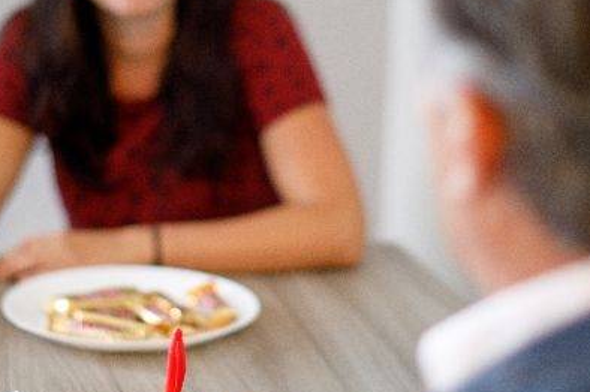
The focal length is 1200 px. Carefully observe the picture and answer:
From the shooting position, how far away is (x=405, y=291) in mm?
1709

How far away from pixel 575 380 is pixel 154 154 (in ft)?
5.10

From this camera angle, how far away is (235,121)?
208cm

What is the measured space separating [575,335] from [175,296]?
3.58 feet

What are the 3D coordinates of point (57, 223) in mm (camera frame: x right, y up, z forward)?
(-583, -68, 2922)

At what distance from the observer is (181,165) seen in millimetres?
2041

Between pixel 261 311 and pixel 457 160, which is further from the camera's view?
pixel 261 311

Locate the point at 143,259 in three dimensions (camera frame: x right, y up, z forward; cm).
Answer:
(-22, -9, 176)

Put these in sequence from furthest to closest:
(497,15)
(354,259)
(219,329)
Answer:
(354,259)
(219,329)
(497,15)

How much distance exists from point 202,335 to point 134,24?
0.83 meters

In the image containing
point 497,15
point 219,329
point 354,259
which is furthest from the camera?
point 354,259

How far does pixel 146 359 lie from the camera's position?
4.63 feet

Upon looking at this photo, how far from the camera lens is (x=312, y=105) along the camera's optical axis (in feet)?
6.58

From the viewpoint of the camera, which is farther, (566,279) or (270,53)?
(270,53)

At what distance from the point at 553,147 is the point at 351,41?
2.64 metres

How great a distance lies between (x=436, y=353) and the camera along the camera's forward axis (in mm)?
668

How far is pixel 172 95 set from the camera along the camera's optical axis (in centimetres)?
205

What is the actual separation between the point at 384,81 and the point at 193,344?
1.87 metres

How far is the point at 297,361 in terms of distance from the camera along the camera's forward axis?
1.42 m

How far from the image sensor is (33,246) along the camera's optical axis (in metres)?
1.74

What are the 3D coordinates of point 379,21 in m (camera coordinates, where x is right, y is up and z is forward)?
(0.22, 0.46, 3.18)

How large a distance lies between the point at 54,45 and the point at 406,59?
1.24 meters

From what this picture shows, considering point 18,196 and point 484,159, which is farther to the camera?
point 18,196
